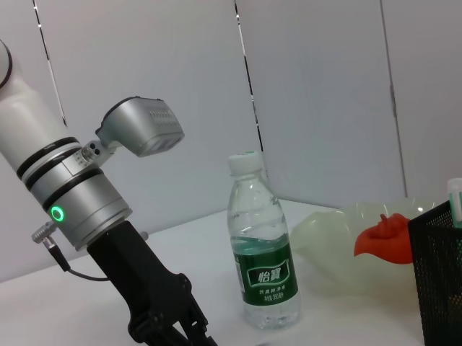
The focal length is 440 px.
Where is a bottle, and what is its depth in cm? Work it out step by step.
Position in the image: (257, 226)
Edges: (244, 153), (276, 328)
Span in pixels = sqrt((276 - 244)**2 + (328 - 153)**2) = 178 px
True span ~ 17.8 cm
Distance from the camera = focal length * true span / span in pixels = 440 * 17.8 / 178 = 44.0 cm
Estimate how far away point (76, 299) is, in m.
0.632
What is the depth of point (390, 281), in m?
0.437
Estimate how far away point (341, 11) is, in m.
0.697
